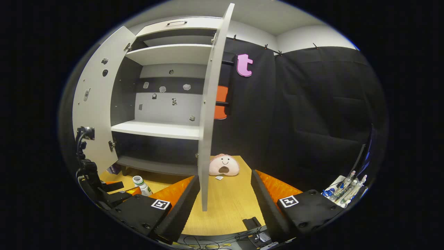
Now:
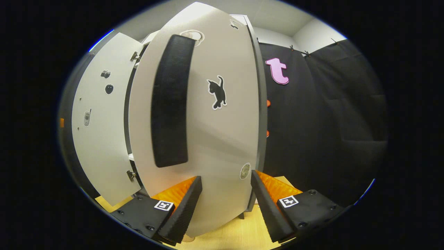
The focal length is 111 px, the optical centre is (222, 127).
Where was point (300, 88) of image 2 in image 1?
[260, 81]
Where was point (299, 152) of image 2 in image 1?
[253, 136]
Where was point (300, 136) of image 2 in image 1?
[255, 122]
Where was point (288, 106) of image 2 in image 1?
[246, 95]
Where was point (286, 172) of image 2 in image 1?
[241, 152]
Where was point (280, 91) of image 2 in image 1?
[241, 82]
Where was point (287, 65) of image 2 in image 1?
[253, 61]
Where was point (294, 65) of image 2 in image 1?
[261, 61]
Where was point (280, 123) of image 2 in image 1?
[236, 108]
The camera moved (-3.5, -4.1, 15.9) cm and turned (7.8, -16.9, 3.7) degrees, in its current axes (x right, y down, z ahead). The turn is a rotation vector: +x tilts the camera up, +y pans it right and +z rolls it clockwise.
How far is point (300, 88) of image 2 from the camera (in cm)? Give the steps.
Same point in image 1: (260, 81)
Lens distortion: too large to triangulate
Estimated depth ≈ 71.3 cm
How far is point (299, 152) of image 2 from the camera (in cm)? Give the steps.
Same point in image 1: (253, 136)
Lens distortion: too large to triangulate
Estimated depth ≈ 74.3 cm
